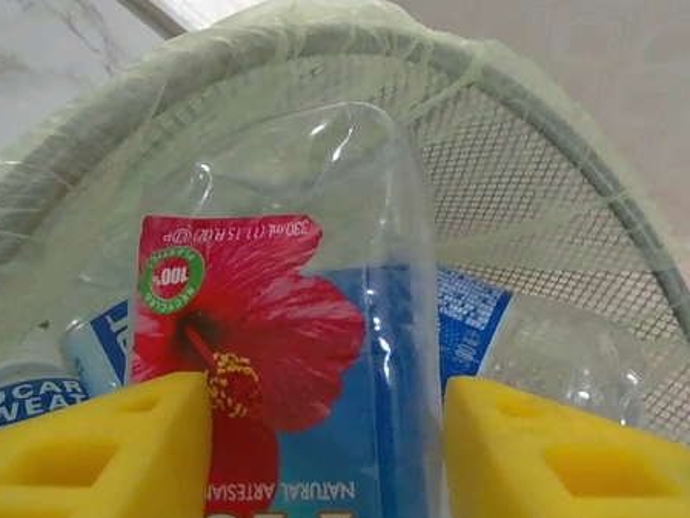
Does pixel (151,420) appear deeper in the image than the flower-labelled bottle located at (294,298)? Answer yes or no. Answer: no
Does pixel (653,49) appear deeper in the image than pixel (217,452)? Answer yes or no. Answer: yes
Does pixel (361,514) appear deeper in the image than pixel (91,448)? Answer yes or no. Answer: yes
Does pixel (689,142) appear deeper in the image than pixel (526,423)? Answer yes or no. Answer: yes
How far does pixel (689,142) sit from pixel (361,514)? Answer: 41.7 centimetres
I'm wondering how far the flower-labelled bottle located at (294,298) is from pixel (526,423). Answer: 4.7 centimetres
